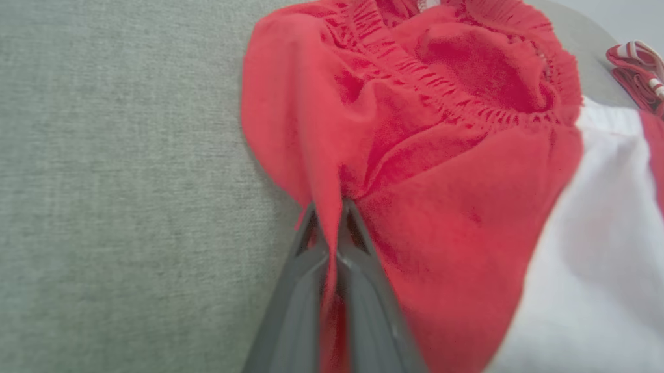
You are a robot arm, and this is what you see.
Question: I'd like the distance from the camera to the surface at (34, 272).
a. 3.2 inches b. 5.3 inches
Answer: a.

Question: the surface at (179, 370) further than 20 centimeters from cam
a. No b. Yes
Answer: a.

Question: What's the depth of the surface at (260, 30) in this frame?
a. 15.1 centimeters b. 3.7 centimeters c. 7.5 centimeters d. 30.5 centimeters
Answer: a.

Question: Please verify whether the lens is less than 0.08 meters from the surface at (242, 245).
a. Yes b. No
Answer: b.

